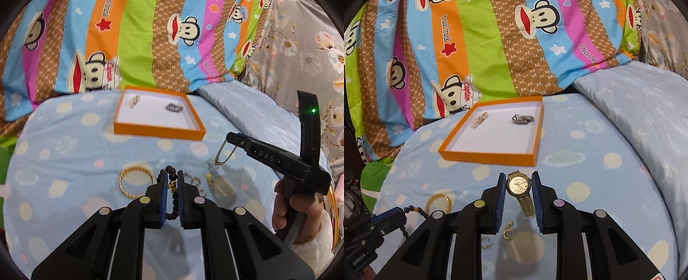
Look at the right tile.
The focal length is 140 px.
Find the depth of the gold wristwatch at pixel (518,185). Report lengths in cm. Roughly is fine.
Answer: 11
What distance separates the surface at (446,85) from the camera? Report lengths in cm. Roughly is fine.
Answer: 46
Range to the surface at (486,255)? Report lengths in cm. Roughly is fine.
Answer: 13
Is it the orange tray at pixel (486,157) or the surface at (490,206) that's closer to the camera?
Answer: surface at (490,206)
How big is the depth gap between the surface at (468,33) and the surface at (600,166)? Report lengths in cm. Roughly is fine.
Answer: 23
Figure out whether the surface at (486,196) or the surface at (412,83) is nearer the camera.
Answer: surface at (486,196)
